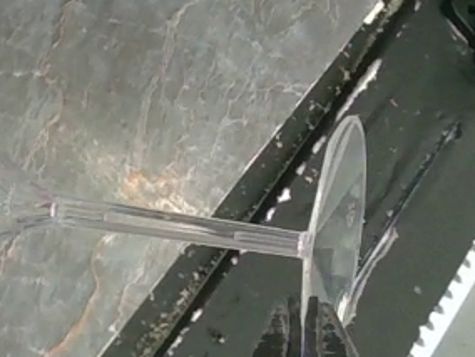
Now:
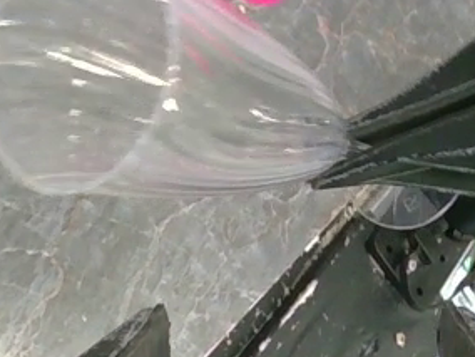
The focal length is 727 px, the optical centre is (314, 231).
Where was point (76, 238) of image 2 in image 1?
[71, 50]
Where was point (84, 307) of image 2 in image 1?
[93, 130]
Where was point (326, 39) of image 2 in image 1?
out of view
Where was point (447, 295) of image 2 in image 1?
out of view
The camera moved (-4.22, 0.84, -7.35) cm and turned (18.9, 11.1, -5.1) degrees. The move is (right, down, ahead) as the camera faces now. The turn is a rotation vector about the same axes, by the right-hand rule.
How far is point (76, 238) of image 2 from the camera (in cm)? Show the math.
Match in image 1: (71, 50)
Lens distortion: small
Without the rotation = (71, 50) rotated by (-18.9, -11.1, 5.1) degrees = (-80, 261)
Parallax in x = -80 - 76 = -156 px
Pixels from centre = -80 - 314 = -394 px
Depth = (focal length · move right - pixels from centre · move ahead) / parallax = (727 · (-4.22) - (-394) · (-7.35)) / (-156) = (-3067.94 - 2895.9) / (-156) = -5963.84 / (-156) = 38.2 cm
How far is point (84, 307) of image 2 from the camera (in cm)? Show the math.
Match in image 1: (93, 130)
Lens distortion: small
Without the rotation = (93, 130) rotated by (-18.9, -11.1, 5.1) degrees = (-75, 346)
Parallax in x = -75 - 84 = -159 px
Pixels from centre = -75 - 314 = -389 px
Depth = (focal length · move right - pixels from centre · move ahead) / parallax = (727 · (-4.22) - (-389) · (-7.35)) / (-159) = (-3067.94 - 2859.15) / (-159) = -5927.09 / (-159) = 37.3 cm
